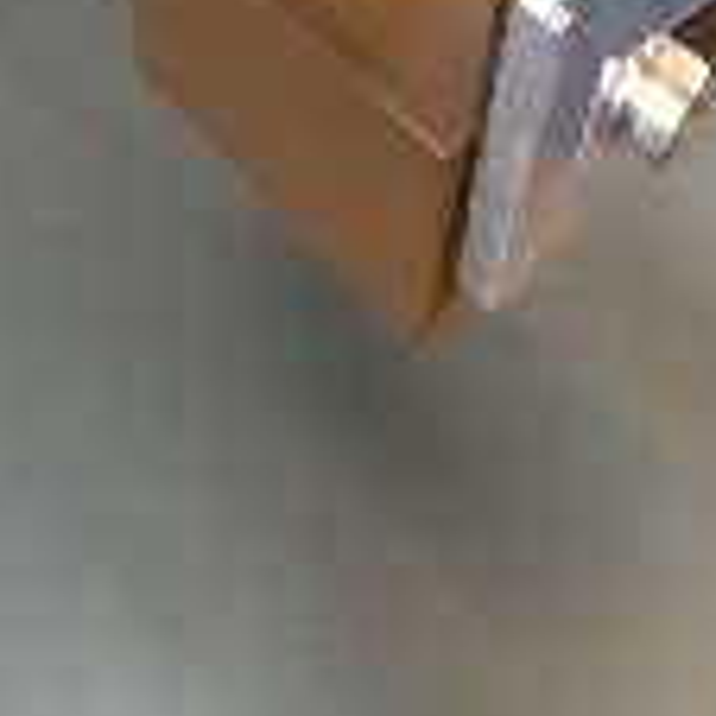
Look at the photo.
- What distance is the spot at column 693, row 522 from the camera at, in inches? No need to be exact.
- Close to 9 in.
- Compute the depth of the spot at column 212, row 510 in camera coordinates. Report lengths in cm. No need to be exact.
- Roughly 21 cm.
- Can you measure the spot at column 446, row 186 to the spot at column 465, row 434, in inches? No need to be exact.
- Around 4 in.
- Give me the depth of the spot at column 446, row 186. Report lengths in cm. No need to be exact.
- I'd say 13 cm.
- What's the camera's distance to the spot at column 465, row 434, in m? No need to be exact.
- Close to 0.22 m.
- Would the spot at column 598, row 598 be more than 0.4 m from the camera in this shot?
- no
